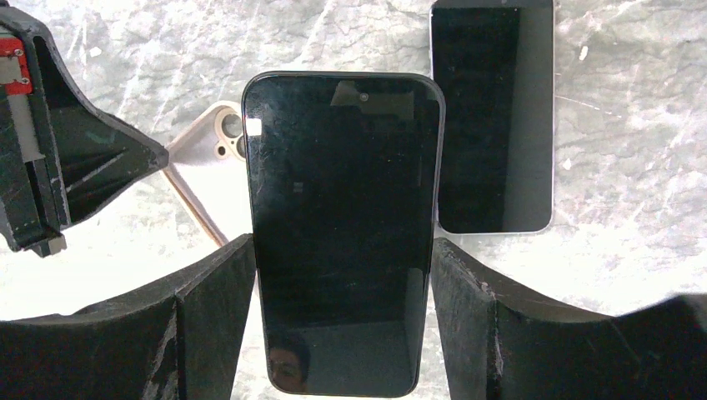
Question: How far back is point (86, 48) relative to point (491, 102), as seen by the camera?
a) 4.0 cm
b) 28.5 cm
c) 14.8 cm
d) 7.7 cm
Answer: a

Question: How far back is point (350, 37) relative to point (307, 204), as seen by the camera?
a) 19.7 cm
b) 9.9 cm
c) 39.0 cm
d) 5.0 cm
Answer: b

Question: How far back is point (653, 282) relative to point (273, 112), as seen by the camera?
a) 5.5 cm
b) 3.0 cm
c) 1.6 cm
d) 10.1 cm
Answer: d

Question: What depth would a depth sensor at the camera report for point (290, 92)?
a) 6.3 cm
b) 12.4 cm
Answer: b

